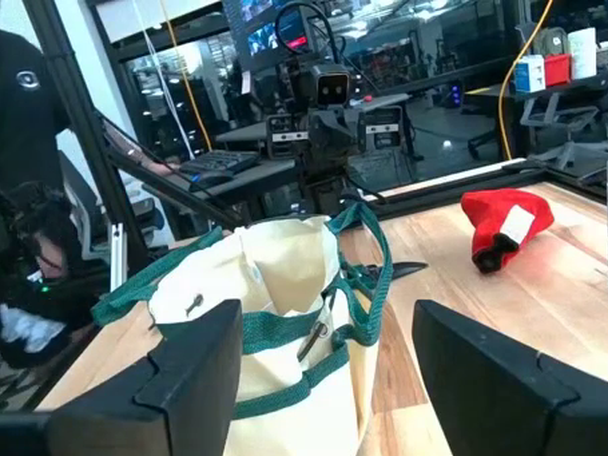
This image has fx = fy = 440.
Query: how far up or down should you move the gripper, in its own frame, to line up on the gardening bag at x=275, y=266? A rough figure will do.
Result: down: 4 in
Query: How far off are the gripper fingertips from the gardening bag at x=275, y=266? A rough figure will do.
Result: ~11 in
